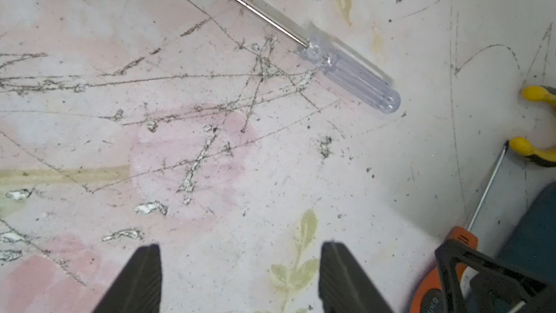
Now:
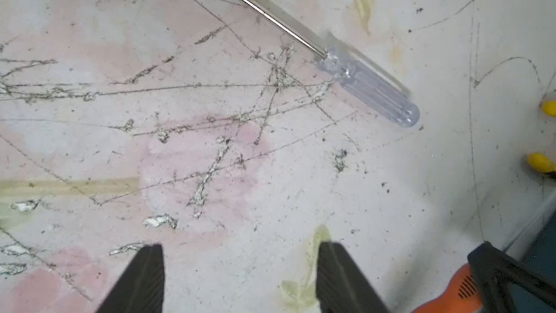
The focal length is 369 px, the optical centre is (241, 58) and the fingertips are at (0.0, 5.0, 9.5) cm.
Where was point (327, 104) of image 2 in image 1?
[311, 93]
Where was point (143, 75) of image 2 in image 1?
[131, 67]
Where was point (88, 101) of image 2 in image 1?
[78, 93]
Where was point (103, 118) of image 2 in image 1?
[93, 108]
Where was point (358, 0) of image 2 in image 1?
out of view
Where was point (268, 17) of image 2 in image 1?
[251, 9]
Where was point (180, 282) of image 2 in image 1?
[171, 267]
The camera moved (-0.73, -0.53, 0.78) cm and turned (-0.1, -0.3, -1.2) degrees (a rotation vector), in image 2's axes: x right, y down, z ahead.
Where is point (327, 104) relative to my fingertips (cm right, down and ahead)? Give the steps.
In image 1: (311, 93)
Lens distortion: small
Corrected for the turn = (311, 93) rotated by (0.1, 0.3, 1.2) degrees = (312, 94)
Disparity in x = 312 - 327 = -15 px
Pixels from centre = 312 - 241 = 71 px
Depth = (focal length · move right - pixels from centre · move ahead) / disparity = (369 · (-0.73) - 71 · 0.78) / (-15) = (-269.37 - 55.38) / (-15) = -324.75 / (-15) = 21.6 cm
Right of the camera ≈ 5.0 cm
Down from the camera ≈ 2.5 cm
Offset = (right, down, depth) - fingertips = (5.0, 2.5, 21.6) - (0.0, 5.0, 9.5) = (5.0, -2.5, 12.1) cm
Between the fingers? no
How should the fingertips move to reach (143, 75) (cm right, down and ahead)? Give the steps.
In image 1: (131, 67)
Lens distortion: small
Corrected for the turn = (131, 67) rotated by (0.1, 0.3, 1.2) degrees = (133, 64)
Disparity in y = 64 - 75 = -11 px
Pixels from centre = 64 - 58 = 6 px
Depth = (focal length · move down - pixels from centre · move ahead) / disparity = (369 · (-0.53) - 6 · 0.78) / (-11) = (-195.57 - 4.68) / (-11) = -200.25 / (-11) = 18.2 cm
Right of the camera = (x - centre x) · depth / focal length = (143 - 241) · 18.2 / 369 = -4.8 cm
Down from the camera = (y - centre y) · depth / focal length = (75 - 58) · 18.2 / 369 = 0.8 cm
Offset = (right, down, depth) - fingertips = (-4.8, 0.8, 18.2) - (0.0, 5.0, 9.5) = (-4.8, -4.2, 8.7) cm
Between the fingers? no
